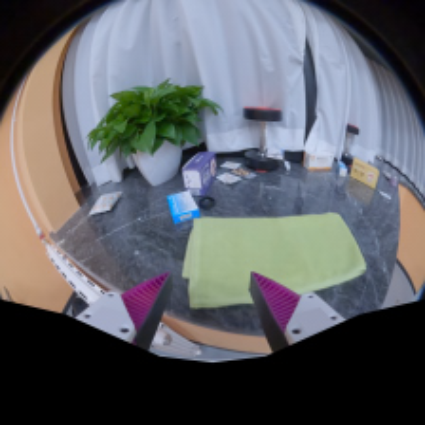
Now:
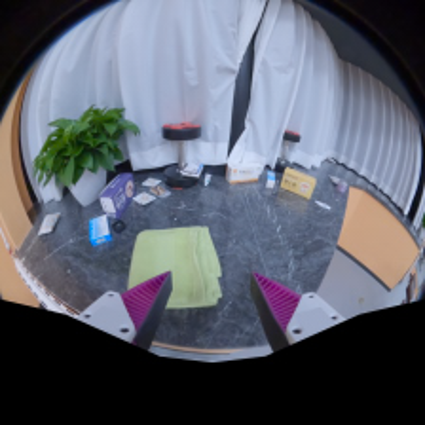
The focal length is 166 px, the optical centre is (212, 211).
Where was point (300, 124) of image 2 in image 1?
[356, 118]
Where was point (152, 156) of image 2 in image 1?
[230, 139]
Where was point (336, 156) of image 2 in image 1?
[383, 154]
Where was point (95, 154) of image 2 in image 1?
[177, 126]
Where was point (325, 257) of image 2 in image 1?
[395, 238]
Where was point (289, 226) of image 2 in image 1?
[367, 210]
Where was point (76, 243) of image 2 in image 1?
[148, 221]
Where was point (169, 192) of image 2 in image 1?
[254, 174]
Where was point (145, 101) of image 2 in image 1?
[223, 82]
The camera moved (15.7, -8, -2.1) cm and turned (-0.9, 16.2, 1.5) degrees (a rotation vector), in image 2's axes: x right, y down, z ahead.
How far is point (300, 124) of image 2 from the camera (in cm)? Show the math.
Same point in image 1: (356, 118)
Lens distortion: too large to triangulate
Depth ≈ 85.8 cm
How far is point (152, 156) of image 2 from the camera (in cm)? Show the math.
Same point in image 1: (230, 139)
Lens distortion: too large to triangulate
Depth ≈ 72.1 cm
